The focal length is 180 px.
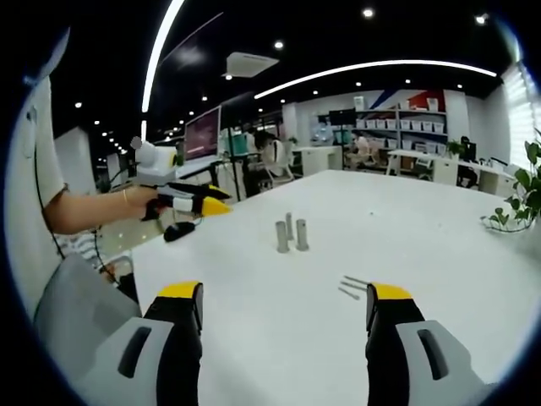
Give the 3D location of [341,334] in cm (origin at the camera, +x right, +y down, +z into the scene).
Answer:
(7.7, 15.9, 17.2)

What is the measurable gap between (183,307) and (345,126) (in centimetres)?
529.0

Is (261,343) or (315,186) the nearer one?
(261,343)

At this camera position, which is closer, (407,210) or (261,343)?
(261,343)

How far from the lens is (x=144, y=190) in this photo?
23.9cm

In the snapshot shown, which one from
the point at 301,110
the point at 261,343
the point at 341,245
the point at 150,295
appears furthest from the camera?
the point at 301,110

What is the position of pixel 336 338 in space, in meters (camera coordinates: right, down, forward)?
(0.069, 0.161, 0.167)

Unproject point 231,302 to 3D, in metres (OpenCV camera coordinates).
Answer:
(-0.075, 0.149, 0.244)

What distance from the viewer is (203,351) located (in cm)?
15.6

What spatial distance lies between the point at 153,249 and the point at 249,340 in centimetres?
39.2

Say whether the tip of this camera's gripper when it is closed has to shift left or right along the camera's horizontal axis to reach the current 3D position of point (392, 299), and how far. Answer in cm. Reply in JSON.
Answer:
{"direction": "right", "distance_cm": 7.9}

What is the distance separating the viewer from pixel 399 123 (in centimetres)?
385.7

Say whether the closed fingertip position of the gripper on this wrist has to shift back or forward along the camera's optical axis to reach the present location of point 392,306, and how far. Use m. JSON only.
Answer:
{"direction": "back", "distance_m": 0.034}

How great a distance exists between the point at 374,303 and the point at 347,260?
8.70 inches

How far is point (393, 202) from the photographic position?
54.0 centimetres

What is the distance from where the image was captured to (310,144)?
5825mm

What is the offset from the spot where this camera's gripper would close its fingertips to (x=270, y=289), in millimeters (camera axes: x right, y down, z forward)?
(-19, 72, 142)

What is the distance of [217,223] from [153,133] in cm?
560.5

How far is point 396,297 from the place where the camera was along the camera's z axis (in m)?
0.101

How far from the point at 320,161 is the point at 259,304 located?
12.071 feet

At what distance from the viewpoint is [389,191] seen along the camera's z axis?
0.658 metres

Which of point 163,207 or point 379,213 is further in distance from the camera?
point 379,213

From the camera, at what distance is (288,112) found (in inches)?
236.90

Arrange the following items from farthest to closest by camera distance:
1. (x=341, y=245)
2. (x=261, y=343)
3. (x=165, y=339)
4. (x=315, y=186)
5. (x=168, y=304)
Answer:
(x=315, y=186)
(x=341, y=245)
(x=261, y=343)
(x=168, y=304)
(x=165, y=339)

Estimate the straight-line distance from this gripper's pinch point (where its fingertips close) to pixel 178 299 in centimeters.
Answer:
8.3

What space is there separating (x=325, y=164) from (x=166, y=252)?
12.194 ft

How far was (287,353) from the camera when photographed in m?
0.158
